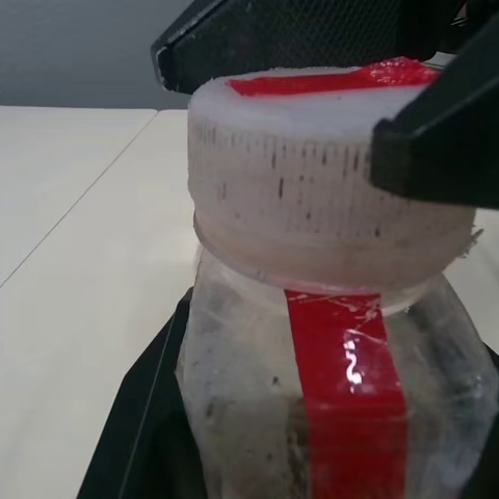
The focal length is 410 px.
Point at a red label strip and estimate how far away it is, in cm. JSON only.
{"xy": [400, 72], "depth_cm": 6.3}
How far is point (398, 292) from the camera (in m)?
0.060
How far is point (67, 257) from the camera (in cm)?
30.9
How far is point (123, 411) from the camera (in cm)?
5.9
